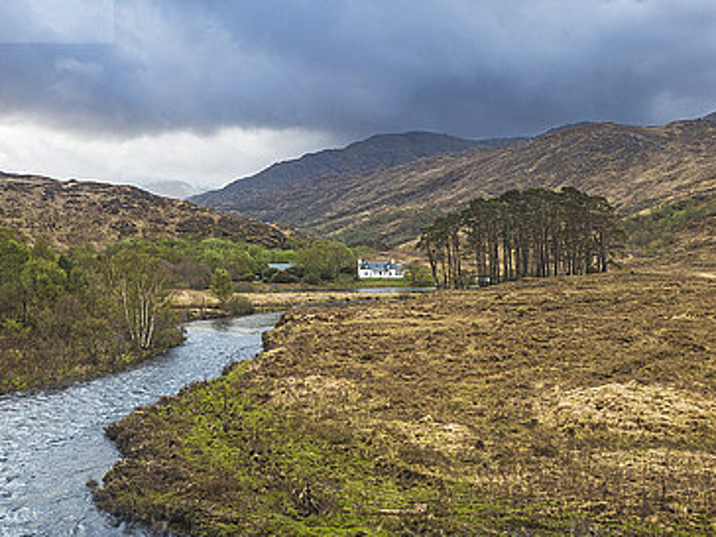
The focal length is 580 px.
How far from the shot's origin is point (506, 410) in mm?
30238

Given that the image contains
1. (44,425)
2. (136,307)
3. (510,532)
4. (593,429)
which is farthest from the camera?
(136,307)

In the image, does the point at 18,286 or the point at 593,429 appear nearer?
the point at 593,429

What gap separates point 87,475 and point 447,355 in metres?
25.7

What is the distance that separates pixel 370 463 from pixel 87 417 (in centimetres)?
2006

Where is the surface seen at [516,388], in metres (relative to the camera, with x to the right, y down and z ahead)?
(9.55, 7.24, 33.75)

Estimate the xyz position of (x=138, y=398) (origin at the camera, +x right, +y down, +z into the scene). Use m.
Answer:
(-14.84, 8.97, 40.65)

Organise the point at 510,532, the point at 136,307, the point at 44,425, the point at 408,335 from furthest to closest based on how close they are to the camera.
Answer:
the point at 136,307
the point at 408,335
the point at 44,425
the point at 510,532

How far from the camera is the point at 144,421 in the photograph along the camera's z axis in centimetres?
3188

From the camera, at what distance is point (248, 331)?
77818 mm

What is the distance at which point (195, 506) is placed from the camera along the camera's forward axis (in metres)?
21.5

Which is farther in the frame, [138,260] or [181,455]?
[138,260]

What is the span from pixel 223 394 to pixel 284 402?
5118mm

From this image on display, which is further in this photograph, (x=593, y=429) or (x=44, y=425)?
(x=44, y=425)

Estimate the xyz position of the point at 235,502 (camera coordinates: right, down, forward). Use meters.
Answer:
(-4.52, 8.77, 21.70)

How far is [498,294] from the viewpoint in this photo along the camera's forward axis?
251ft

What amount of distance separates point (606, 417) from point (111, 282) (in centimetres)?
5292

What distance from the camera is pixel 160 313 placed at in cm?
6566

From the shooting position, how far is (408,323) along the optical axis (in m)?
59.6

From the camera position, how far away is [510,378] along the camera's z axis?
36.0 meters

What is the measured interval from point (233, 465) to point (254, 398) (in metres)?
10.7

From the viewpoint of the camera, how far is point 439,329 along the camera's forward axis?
54.1 metres

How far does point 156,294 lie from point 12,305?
16437 mm
